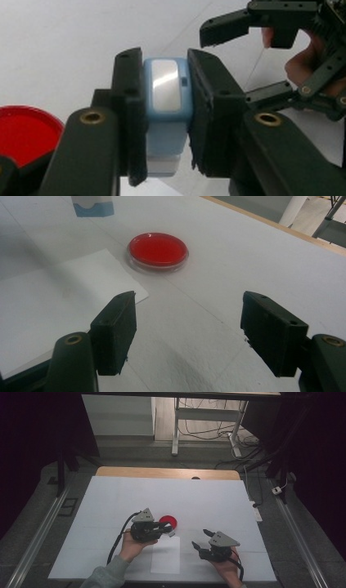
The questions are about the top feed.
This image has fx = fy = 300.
camera distance: the small light-blue block at (x=166, y=106) less than the spot at pixel (x=127, y=186)?
A: Yes B: No
A
Distance to the red dish at (x=4, y=137) exceeds distance to the spot at pixel (x=215, y=62) by how much?
A: 8.3 centimeters B: 37.8 centimeters C: 17.7 centimeters D: 3.9 centimeters
A
distance from camera to the spot at pixel (x=32, y=111)?
A: 71.5 centimeters B: 38.3 centimeters C: 20.5 centimeters
C
